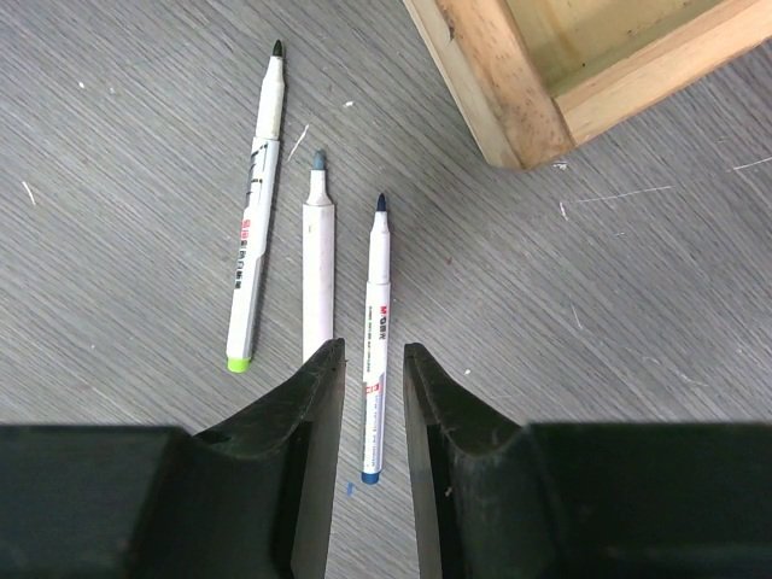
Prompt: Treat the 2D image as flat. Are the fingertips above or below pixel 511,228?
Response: Below.

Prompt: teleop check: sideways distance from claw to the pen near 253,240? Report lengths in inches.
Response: 1.9 inches to the left.

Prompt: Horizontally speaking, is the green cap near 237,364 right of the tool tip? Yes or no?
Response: No.

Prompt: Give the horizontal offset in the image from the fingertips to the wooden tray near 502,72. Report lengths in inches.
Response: 1.4 inches to the right.

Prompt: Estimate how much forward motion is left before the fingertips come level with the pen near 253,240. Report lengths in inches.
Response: Roughly 2.2 inches.

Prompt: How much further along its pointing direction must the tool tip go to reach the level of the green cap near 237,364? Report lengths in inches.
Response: Roughly 1.0 inches.

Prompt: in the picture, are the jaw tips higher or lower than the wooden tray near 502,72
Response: Lower.

